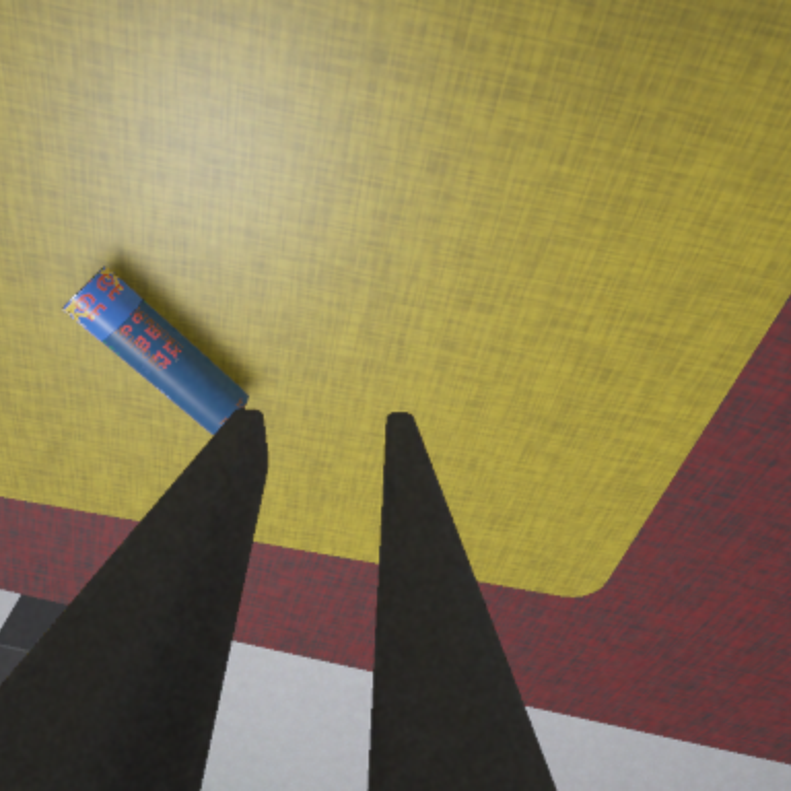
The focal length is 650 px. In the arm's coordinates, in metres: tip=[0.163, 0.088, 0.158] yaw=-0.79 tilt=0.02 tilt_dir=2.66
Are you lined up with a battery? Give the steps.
Battery: pixel (155, 349)
Spot straight below the gripper: (380, 156)
Offset right in the picture ≈ -0.077 m
Offset up in the picture ≈ -0.063 m
Picture right, in the arm's axes = (cos(yaw), sin(yaw)) = (cos(-0.79), sin(-0.79)) = (0.704, -0.710)
Picture up, in the arm's axes = (-sin(yaw), cos(yaw)) = (0.710, 0.704)
Move = offset right × picture right + offset up × picture up = -0.077 × (0.704, -0.710) + (-0.063) × (0.710, 0.704) = (-0.099, 0.010) m
Goal = tip + move = (0.163, 0.088) + (-0.099, 0.010) = (0.064, 0.098) m
Length of the move = √((-0.099)² + 0.010²) = 0.100 m
Lined up (within 0.02 m)? 0.100 ≥ 0.02, so no
